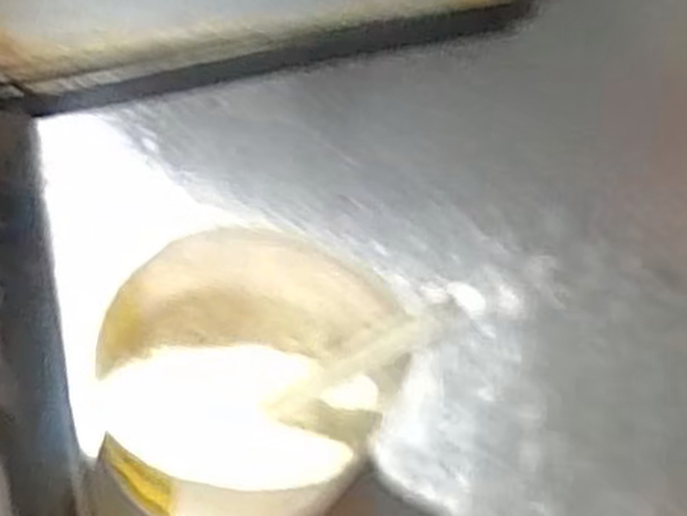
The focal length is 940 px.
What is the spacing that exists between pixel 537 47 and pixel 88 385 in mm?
688

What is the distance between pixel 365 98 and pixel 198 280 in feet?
0.813

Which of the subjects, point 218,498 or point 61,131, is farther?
point 61,131

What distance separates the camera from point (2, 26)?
2.262 feet

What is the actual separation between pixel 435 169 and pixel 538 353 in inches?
6.29

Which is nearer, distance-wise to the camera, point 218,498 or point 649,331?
point 218,498

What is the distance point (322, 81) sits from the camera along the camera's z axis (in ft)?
2.545

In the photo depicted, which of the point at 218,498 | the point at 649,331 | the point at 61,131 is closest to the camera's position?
the point at 218,498

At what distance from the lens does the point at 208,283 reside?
0.619m

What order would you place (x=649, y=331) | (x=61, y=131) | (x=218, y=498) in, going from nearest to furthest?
(x=218, y=498) < (x=649, y=331) < (x=61, y=131)

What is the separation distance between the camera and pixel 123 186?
3.560ft

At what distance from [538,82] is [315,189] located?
24.3 centimetres

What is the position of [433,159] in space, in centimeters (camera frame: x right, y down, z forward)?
(6.6, -8.1, 76.9)

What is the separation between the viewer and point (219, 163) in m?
0.734

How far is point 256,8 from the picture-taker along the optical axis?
2.484 feet

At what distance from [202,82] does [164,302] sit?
0.215 metres

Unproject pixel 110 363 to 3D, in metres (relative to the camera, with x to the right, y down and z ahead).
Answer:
(-0.151, 0.066, 0.587)

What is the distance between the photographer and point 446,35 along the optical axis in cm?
82.3

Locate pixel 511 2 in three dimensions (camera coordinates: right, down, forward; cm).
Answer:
(13.6, -21.8, 81.8)

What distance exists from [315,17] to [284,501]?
1.256 ft

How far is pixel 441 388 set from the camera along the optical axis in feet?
2.226

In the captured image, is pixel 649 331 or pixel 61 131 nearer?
pixel 649 331

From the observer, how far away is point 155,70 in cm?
71.2
